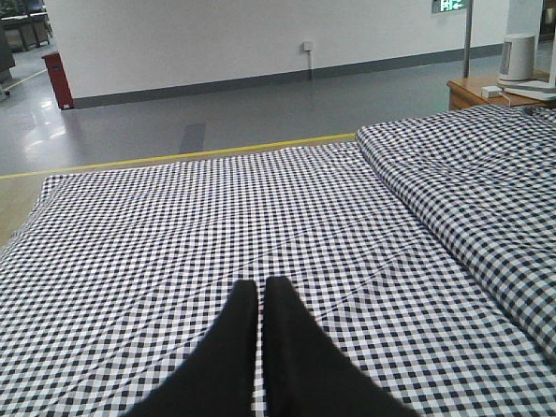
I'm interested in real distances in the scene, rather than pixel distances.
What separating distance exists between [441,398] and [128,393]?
433 millimetres

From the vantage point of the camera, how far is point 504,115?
1322 millimetres

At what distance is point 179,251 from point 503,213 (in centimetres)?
65.6

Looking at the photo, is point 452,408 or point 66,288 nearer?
point 452,408

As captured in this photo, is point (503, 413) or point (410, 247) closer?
point (503, 413)

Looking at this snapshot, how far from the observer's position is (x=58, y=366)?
741 millimetres

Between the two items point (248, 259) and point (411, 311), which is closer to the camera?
point (411, 311)

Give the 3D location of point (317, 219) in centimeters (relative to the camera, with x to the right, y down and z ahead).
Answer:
(9.3, 2.5, 108.1)

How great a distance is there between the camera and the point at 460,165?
112.0 cm

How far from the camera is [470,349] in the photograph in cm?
69.3

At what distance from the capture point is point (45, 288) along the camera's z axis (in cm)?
94.8

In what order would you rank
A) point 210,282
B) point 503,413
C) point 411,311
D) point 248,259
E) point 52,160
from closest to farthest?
point 503,413
point 411,311
point 210,282
point 248,259
point 52,160

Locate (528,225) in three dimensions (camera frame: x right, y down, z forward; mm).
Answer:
(439, 30, 838)

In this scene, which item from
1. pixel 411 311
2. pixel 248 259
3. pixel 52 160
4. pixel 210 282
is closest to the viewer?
pixel 411 311

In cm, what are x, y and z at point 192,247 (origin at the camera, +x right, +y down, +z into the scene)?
(-19.1, 8.7, 102.9)

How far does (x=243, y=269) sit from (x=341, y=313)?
9.12 inches

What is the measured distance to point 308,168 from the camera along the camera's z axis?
136.4 centimetres

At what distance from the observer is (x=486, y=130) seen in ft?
4.10

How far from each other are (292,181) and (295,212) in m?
0.19

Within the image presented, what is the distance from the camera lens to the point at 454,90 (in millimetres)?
2028

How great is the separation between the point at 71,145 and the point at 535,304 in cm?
362.2

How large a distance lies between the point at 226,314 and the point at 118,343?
0.75 metres

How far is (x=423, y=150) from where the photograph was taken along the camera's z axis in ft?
4.07
